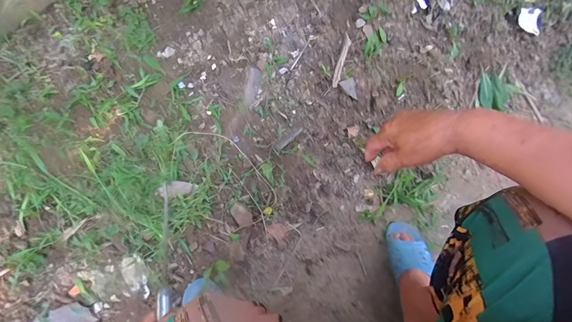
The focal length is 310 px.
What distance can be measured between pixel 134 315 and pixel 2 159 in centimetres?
42.2

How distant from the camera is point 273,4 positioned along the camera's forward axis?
715mm

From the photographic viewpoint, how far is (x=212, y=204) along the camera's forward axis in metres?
0.641

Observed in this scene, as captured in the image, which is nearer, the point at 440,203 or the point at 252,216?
the point at 252,216

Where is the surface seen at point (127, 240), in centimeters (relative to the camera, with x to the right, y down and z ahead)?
(-30.8, 15.6, 59.4)

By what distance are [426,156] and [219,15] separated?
1.989 feet

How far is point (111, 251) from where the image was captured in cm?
58.9

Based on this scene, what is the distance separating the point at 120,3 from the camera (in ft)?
2.782

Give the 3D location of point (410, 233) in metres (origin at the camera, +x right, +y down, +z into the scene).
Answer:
(0.277, 0.161, 0.678)

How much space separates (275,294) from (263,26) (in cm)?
59.7

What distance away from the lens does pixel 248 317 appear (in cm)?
26.8

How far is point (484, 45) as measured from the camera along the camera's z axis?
0.853 meters

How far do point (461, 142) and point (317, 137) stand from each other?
0.420 meters

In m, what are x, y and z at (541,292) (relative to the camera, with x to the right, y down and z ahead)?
(0.235, 0.121, 0.281)

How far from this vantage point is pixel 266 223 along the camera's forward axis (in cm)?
68.6

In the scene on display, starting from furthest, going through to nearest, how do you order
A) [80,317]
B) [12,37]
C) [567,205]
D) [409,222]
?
[12,37]
[409,222]
[80,317]
[567,205]

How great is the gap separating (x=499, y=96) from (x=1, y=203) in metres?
1.214

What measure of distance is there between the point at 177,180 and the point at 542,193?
589 millimetres

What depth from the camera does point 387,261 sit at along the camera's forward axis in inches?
26.32

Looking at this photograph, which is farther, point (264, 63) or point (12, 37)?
point (12, 37)

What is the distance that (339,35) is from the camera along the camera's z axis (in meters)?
0.724

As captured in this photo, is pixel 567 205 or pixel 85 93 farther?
pixel 85 93

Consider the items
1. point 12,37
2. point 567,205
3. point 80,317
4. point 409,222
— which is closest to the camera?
point 567,205
